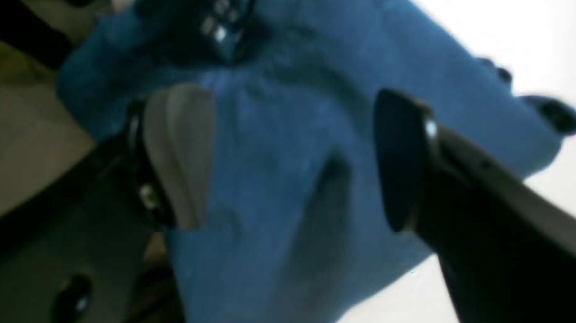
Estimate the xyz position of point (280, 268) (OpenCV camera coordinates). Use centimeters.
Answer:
(-0.4, 4.9, 16.3)

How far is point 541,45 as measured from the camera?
0.186 metres

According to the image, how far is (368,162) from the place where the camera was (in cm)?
16.1

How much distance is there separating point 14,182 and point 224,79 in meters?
1.176

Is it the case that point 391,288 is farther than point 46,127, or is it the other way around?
point 46,127

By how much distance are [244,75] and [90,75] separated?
82 millimetres

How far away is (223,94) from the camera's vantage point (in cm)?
17.6

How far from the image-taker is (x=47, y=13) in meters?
1.059

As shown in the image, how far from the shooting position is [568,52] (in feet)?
0.606

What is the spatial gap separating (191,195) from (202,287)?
8.7 centimetres

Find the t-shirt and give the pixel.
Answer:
(292,174)

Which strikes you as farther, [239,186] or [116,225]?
[239,186]

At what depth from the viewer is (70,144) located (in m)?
1.035

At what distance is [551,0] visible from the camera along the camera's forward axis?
188 mm

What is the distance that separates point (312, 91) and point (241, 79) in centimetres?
3.9

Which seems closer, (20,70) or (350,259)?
(350,259)

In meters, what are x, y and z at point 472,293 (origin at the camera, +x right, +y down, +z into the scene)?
(0.038, 0.027, 0.072)

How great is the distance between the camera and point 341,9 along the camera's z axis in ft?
0.503
